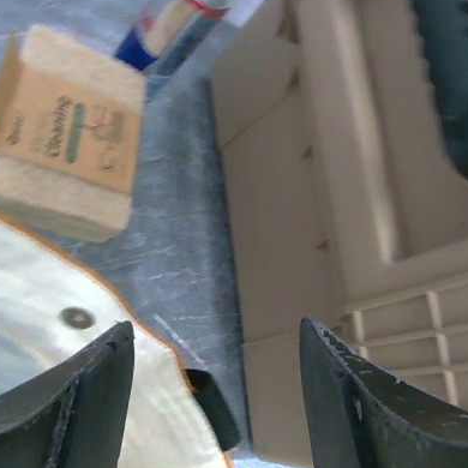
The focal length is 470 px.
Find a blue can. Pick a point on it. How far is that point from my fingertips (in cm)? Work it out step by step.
Where the fingertips would meet: at (215, 333), depth ≈ 14.9 cm
Blue can: at (184, 11), depth ≈ 35.4 cm
Ahead = object depth - fingertip depth = 35.4 - 14.9 = 20.5 cm
Right of the fingertips ≈ -2.7 cm
Down from the fingertips ≈ -21.7 cm
Total distance = √(ahead² + right² + down²) = √(20.5² + (-2.7)² + (-21.7)²) = 30.0 cm
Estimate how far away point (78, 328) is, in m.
0.20
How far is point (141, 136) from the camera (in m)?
0.45
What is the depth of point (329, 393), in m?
0.11
